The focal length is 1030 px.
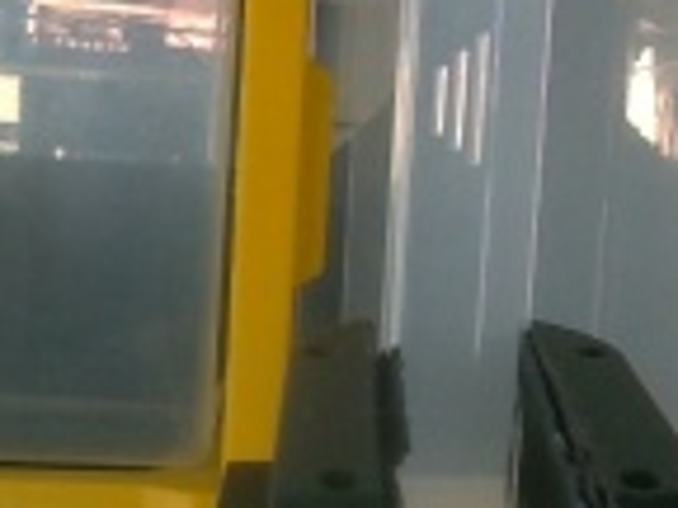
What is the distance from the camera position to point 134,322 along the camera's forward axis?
0.196 metres

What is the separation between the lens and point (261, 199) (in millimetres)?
190

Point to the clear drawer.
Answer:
(576, 157)

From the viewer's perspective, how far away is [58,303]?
195mm

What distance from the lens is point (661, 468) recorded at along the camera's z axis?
7.5 centimetres

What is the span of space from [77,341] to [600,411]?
13.1 cm

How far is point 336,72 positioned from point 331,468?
0.131 metres

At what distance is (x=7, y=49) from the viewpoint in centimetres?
19.5

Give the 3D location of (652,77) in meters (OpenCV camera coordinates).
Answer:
(0.056, -0.032, 0.187)

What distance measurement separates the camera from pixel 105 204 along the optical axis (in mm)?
196

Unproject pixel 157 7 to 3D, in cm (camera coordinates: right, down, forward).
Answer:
(-3.4, -4.6, 19.6)

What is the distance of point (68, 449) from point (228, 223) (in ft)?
0.173

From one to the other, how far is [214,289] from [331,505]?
12.6 cm

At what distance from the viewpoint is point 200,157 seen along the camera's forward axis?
196 millimetres

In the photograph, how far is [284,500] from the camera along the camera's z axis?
0.241 ft
